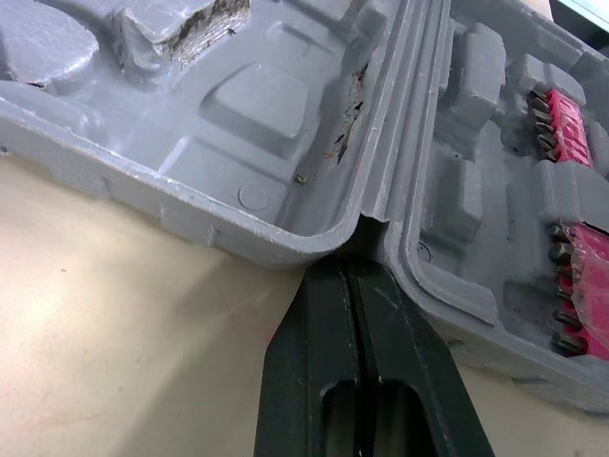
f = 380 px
Which is at a greater distance from the camera, the spot at (32,394) or the spot at (271,165)?
=> The spot at (271,165) lies farther out.
Tell which is farther away: the spot at (189,41) or the spot at (16,78).
=> My answer is the spot at (189,41).
How far is the spot at (537,256) from me, looking through this camera? (Unit: centimetres) A rough figure will do.
=> Depth: 12 centimetres.
What depth does the camera see the spot at (529,287) at? (Unit: centimetres) A rough figure will do.
=> Looks like 11 centimetres.
Report the depth value at the spot at (108,49). (Unit: centimetres) A rough figure will do.
=> Somewhere near 10 centimetres.
How far is the spot at (189,41) located from the spot at (529,287)? (Unit: centimetres) A rough figure will do.
=> Around 12 centimetres.
How far apart, point to point, are the spot at (32,394) and the spot at (16,78)? (Unit: centimetres) A rough figure will do.
=> It's about 6 centimetres.
